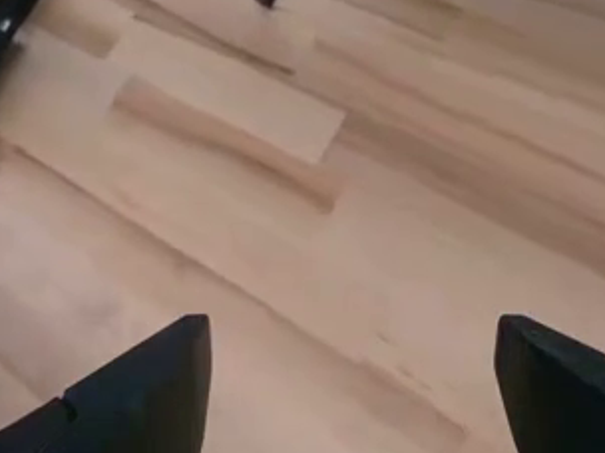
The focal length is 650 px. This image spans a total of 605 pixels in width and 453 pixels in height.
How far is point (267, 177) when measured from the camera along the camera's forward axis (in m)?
0.436

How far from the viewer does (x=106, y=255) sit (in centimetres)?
46.1

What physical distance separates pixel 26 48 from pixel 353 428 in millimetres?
411

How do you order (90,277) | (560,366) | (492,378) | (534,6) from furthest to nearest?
(90,277) > (534,6) > (492,378) > (560,366)

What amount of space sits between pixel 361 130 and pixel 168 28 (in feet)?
0.606

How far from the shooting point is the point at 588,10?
39.8 centimetres

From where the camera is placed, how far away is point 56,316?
46.0cm

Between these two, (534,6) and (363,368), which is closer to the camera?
(363,368)

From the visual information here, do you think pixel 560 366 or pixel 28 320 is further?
pixel 28 320

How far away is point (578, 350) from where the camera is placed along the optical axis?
0.296 ft

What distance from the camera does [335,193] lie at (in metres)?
0.417

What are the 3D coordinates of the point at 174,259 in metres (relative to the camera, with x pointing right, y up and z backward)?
(-0.088, -0.022, -0.442)

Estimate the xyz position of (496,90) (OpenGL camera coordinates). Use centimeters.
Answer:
(12.1, 8.5, -40.2)

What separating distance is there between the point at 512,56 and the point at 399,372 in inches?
8.21

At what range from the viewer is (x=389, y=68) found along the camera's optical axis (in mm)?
430

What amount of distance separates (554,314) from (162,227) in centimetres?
26.0

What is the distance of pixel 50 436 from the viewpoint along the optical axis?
64 millimetres

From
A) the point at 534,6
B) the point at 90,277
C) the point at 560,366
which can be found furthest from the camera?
the point at 90,277

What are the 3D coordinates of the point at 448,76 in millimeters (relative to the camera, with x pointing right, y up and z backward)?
(94, 97, -415)

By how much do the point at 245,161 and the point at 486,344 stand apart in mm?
198

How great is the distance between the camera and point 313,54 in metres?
0.452

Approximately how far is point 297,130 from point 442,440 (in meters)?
0.217
